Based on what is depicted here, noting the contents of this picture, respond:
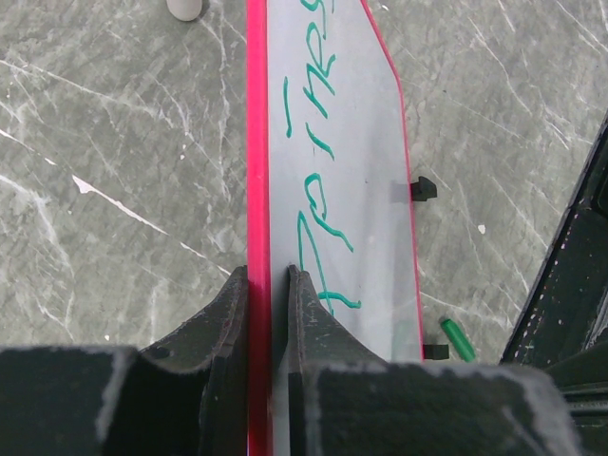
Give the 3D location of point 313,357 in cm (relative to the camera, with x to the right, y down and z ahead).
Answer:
(0.2, 2.4, 7.5)

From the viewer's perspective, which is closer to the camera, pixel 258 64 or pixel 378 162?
pixel 258 64

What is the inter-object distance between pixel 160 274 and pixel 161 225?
43mm

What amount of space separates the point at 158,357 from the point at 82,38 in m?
0.423

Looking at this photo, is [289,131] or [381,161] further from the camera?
[381,161]

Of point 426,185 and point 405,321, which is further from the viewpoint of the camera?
point 426,185

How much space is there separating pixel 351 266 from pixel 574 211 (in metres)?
0.354

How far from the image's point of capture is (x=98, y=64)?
385 mm

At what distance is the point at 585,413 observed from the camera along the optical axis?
6.70 inches

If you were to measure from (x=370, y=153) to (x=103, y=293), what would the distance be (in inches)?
9.91

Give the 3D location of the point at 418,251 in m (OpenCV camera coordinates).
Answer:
(0.111, 0.023, 0.402)

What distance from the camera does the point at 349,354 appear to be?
0.254ft

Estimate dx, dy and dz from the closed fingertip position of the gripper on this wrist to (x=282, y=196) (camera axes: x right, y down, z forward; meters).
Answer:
(0.003, -0.030, -0.004)

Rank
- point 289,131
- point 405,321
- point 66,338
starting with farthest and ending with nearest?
point 66,338 > point 405,321 > point 289,131

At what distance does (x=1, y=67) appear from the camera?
36.9 cm

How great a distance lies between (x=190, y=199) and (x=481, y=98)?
12.90 inches

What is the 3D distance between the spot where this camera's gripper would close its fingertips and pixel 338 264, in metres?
0.049

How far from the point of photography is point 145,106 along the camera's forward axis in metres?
0.385

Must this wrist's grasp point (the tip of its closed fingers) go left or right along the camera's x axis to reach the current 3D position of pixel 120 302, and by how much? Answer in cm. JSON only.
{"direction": "left", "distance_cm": 14.8}

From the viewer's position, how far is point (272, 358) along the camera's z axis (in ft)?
0.397

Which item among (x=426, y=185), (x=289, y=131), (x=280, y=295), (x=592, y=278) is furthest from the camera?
(x=592, y=278)

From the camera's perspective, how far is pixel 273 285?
0.429ft

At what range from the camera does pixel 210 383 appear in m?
0.066

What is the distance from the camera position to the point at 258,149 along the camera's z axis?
0.136 m

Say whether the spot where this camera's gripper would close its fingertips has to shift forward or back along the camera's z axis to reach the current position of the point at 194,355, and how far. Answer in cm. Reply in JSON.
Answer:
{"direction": "back", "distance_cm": 7.4}

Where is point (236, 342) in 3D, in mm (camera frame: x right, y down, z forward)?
(-15, 25, 90)
